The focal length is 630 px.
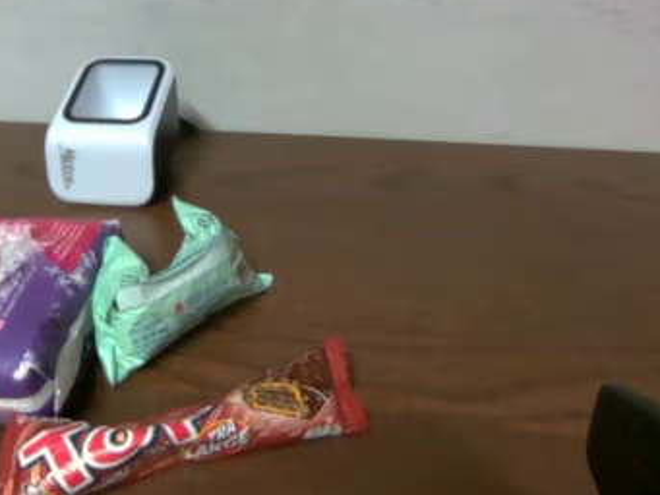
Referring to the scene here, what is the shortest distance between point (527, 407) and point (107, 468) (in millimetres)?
204

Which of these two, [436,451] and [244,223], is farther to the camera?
[244,223]

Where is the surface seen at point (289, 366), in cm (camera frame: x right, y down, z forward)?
(-2.3, 6.4, 34.2)

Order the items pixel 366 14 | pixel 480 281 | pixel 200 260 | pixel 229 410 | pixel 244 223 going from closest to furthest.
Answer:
pixel 229 410
pixel 200 260
pixel 480 281
pixel 244 223
pixel 366 14

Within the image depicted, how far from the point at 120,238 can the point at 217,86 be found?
0.283 metres

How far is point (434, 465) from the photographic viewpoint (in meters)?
0.295

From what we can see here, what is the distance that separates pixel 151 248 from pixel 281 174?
0.478ft

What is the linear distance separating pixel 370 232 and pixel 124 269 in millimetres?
194

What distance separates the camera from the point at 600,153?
23.16 inches

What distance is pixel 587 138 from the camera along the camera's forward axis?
0.588 m

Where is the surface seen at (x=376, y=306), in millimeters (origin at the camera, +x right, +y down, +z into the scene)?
(27, 36, 389)

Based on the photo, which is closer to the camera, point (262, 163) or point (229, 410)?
point (229, 410)

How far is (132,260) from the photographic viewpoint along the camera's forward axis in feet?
1.088

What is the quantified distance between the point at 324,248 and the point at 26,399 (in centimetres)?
22.6

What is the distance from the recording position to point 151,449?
271mm

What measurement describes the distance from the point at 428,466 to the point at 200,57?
42.6cm

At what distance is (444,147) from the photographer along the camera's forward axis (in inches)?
23.22

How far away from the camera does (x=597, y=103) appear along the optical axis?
1.868 ft

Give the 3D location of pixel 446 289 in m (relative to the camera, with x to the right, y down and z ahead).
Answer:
(0.071, 0.026, 0.408)

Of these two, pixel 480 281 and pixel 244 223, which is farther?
pixel 244 223

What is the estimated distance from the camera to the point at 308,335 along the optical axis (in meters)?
0.364

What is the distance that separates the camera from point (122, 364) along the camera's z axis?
325 millimetres

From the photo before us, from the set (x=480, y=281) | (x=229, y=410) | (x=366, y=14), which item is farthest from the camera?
(x=366, y=14)
